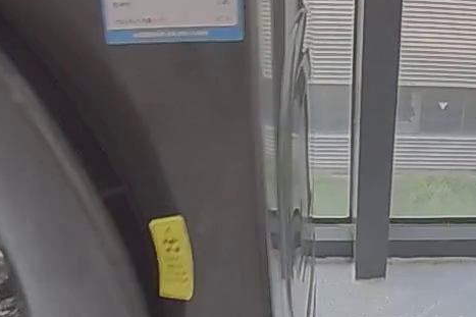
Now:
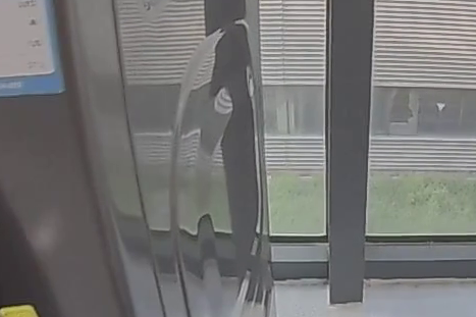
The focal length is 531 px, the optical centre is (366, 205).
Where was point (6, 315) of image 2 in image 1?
[156, 226]
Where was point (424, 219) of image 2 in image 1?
[434, 210]
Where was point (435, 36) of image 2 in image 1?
[441, 36]
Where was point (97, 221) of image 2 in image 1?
[252, 144]
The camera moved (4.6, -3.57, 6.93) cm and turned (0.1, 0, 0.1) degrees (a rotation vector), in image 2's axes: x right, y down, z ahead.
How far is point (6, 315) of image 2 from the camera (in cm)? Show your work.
Same point in image 1: (156, 226)
Lens distortion: too large to triangulate
Depth ≈ 20.7 cm
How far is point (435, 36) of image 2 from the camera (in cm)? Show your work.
Same point in image 1: (441, 36)
Lens distortion: too large to triangulate
Depth ≈ 93.9 cm
